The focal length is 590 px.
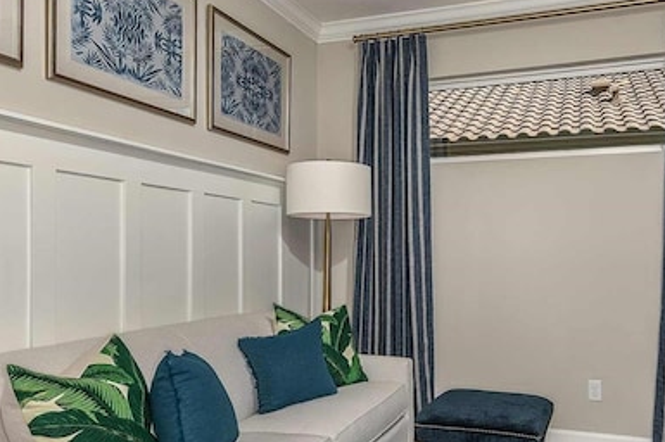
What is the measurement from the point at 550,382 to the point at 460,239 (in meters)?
1.03

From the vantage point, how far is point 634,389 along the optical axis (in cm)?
313

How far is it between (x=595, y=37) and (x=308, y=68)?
1.80 m

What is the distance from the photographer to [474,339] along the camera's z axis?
11.8ft

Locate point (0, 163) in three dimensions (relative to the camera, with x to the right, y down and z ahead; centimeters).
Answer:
(-103, -18, 205)

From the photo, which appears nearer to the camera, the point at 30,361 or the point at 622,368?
the point at 30,361

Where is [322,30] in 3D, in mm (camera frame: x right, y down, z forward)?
(-50, -1262, 4095)

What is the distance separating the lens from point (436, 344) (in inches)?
146

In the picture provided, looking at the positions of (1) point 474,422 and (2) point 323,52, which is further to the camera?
(2) point 323,52

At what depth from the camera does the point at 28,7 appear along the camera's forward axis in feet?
7.20

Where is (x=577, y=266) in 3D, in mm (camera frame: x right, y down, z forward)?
(1443, 266, 3335)

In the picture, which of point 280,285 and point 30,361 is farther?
point 280,285

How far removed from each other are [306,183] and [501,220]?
1.22 m

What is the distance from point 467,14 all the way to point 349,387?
7.65 ft

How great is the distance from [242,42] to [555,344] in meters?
2.46

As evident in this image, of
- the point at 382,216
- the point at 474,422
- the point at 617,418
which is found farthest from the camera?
the point at 382,216

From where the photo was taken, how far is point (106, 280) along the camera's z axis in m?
2.41

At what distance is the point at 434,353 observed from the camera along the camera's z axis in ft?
11.9

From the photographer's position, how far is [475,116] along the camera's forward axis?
148 inches

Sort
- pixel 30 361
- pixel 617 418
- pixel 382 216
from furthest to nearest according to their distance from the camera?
1. pixel 382 216
2. pixel 617 418
3. pixel 30 361

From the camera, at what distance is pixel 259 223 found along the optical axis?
3.41 meters

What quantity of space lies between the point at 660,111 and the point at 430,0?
1.49 m

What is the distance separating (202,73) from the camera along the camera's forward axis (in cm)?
305
